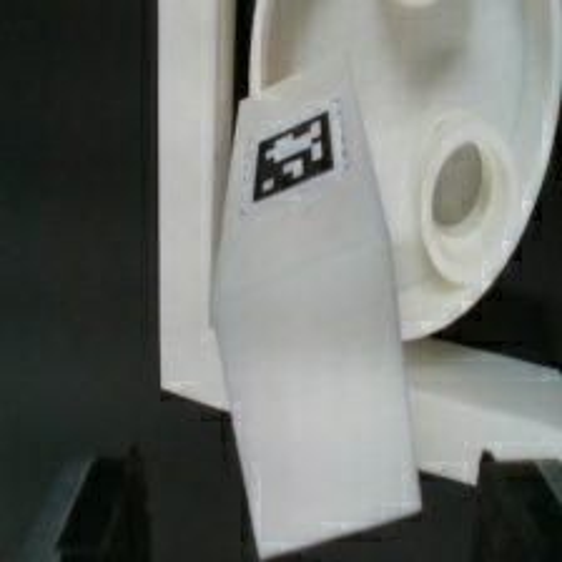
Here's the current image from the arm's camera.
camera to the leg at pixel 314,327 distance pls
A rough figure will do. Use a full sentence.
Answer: Seen from the camera, the leg at pixel 314,327 lies at a depth of 8 cm.
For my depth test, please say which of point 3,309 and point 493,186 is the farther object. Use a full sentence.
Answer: Comparing point 493,186 and point 3,309, the more distant object is point 3,309.
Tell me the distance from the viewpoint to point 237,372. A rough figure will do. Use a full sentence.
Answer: From where the picture was taken, point 237,372 is about 8 cm away.
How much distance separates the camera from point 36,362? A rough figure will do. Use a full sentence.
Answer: Point 36,362 sits 21 cm from the camera.
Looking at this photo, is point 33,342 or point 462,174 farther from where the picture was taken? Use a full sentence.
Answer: Of point 33,342 and point 462,174, the one with the larger depth is point 33,342.
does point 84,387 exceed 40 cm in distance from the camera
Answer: No.
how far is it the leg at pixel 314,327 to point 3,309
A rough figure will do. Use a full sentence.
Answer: The leg at pixel 314,327 and point 3,309 are 19 cm apart.
